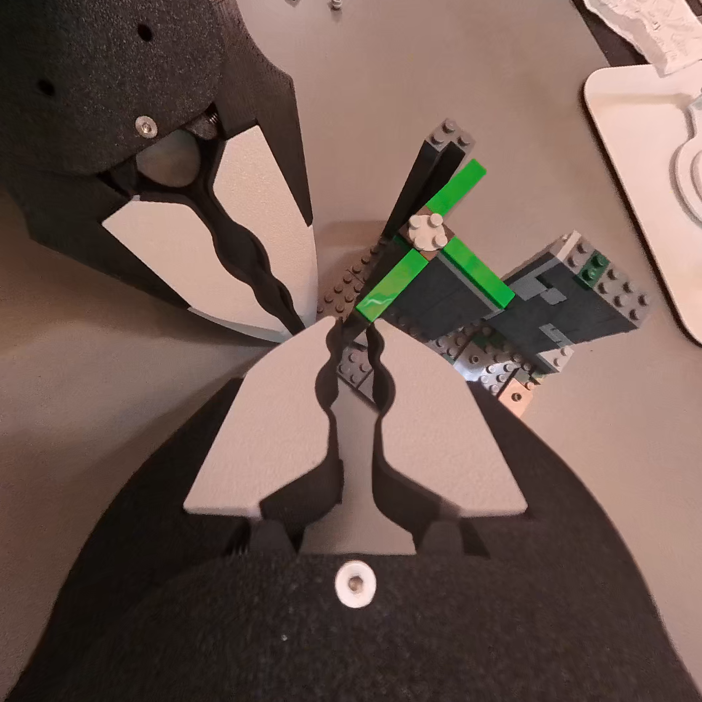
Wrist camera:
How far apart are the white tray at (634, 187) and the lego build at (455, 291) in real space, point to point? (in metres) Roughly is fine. 0.21 metres
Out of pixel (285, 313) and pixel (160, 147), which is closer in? pixel (285, 313)
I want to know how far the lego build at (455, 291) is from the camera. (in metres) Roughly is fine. 0.14 metres
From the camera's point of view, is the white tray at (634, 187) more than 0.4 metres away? no
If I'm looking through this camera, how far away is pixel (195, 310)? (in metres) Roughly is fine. 0.14 metres
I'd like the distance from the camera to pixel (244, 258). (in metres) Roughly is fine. 0.18 metres
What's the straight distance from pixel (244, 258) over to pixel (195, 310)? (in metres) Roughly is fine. 0.05 metres
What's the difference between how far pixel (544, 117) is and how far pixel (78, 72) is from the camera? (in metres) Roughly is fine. 0.15 metres
